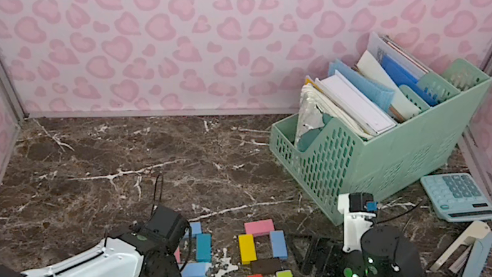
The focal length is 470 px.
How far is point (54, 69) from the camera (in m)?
1.174
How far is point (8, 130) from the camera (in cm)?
123.5
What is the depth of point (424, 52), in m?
1.141
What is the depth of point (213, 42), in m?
1.124
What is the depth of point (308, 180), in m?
1.051
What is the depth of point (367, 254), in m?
0.608
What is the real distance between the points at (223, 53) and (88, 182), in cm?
44.9
